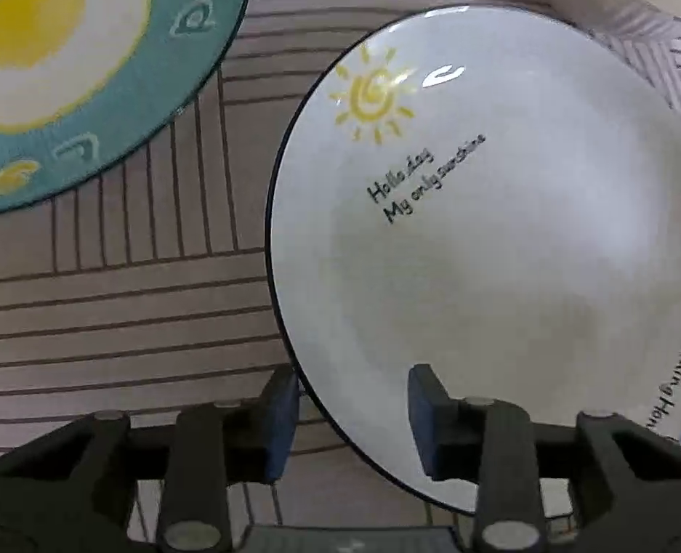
1. Along the viewing direction, how far away is the sunshine plate at 495,241? Round it. Spell it out.
Twenty-one centimetres.
2. For this image, determine the depth of the egg plate at 39,23. Round it. Spell it out.
Twenty centimetres.
3. The striped cloth at 89,314 — depth? Round it. Spell it out.
Nineteen centimetres.
4. what is distance of the spot at pixel 65,228 to the camera
Round it. Spell it out.
Twenty centimetres.
5. what is distance of the spot at pixel 664,187 to the camera
Round it. Spell it out.
Twenty-one centimetres.
6. How much is the distance from the sunshine plate at 495,241 to the striped cloth at 89,314? Round it. Spell it out.
Sixteen centimetres.
7. What's the length of the vector from the spot at pixel 664,222 to the egg plate at 39,23? Round it. Spell it out.
Twenty-nine centimetres.
